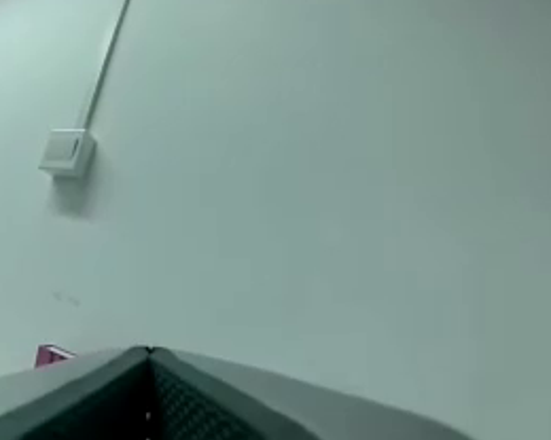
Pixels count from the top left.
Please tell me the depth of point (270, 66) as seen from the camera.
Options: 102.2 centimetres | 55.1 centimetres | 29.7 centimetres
55.1 centimetres
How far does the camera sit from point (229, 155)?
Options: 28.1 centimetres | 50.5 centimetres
50.5 centimetres
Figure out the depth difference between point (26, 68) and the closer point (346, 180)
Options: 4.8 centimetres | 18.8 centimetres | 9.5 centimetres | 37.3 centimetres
9.5 centimetres
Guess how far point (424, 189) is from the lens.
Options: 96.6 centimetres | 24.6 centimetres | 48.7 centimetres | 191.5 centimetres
48.7 centimetres
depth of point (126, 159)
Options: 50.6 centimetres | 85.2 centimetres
50.6 centimetres
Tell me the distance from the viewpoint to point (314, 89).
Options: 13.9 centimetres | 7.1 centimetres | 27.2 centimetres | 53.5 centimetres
53.5 centimetres
